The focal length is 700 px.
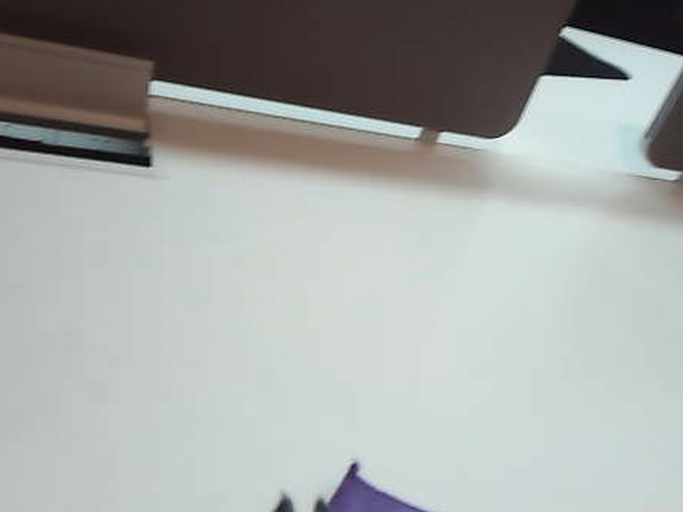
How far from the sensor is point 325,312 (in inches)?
20.02

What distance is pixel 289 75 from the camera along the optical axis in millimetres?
705

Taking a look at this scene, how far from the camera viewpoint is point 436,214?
68.0cm

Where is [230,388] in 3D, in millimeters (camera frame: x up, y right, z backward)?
(-79, -66, -425)

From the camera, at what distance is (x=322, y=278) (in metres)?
0.541

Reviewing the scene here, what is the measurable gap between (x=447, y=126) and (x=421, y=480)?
48.1cm

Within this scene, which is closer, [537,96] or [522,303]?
[522,303]

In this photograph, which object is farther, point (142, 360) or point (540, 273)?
point (540, 273)

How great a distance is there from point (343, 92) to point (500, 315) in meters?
0.302

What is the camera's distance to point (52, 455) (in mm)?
357

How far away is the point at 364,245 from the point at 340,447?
220mm

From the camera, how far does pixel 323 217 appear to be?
0.615 m

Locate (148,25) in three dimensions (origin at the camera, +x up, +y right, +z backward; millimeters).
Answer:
(207, -173, -639)

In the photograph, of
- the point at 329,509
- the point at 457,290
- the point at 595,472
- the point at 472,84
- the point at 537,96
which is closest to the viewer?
the point at 329,509

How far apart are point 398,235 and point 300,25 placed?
0.226 metres

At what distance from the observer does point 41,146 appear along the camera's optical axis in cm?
57.7

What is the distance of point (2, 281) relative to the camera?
1.457 feet

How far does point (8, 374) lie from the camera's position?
1.277 feet

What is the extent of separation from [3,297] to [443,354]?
11.39 inches

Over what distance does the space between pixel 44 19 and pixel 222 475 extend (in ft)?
1.451

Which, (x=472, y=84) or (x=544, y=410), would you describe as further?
(x=472, y=84)

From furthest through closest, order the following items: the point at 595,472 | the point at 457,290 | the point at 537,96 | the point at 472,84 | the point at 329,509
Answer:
the point at 537,96 > the point at 472,84 > the point at 457,290 > the point at 595,472 > the point at 329,509

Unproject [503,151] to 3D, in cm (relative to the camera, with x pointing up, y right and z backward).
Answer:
(13.0, 20.1, -86.5)
